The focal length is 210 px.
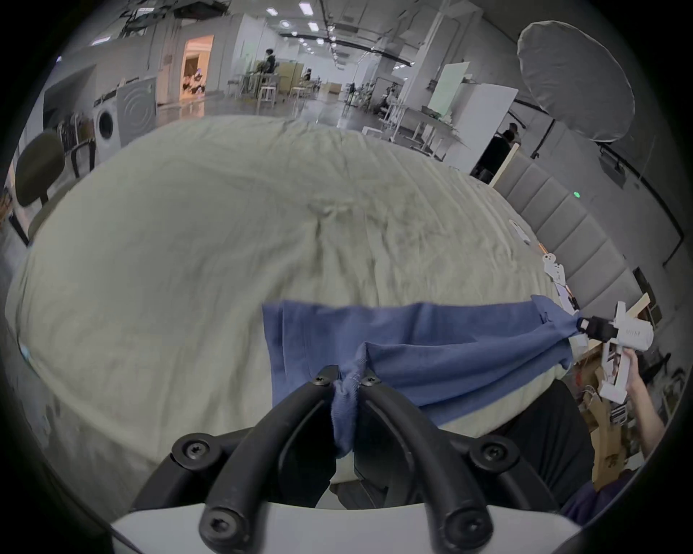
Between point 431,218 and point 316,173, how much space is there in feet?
0.908

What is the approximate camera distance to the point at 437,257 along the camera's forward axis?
0.347m

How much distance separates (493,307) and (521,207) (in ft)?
3.526

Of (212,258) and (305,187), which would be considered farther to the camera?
(305,187)

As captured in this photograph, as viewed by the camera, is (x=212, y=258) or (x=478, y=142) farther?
(x=478, y=142)

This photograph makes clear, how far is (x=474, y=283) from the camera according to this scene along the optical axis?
0.336 metres

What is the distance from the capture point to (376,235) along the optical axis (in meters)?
0.328

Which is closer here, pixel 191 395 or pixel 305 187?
pixel 191 395

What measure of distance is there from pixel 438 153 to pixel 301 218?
407.5 cm

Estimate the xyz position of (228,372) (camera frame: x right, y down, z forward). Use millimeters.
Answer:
(-104, 84, 150)

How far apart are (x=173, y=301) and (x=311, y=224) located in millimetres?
214

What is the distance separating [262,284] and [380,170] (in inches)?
19.38

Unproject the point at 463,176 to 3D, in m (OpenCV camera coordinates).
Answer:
(0.640, -0.555, 0.924)

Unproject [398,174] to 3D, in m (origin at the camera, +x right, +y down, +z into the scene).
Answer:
(0.155, -0.311, 0.557)

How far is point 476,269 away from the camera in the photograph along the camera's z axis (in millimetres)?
368

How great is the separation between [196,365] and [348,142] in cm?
79.1

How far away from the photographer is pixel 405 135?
4.044 m

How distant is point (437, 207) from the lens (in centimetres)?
49.0

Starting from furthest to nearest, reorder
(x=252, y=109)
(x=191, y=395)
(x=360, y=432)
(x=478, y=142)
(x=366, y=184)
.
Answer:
(x=252, y=109) > (x=478, y=142) > (x=366, y=184) > (x=191, y=395) > (x=360, y=432)

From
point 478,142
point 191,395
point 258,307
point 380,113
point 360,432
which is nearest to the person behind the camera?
point 360,432

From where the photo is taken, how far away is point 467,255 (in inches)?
15.43

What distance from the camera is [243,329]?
178 millimetres

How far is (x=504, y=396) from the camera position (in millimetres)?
195
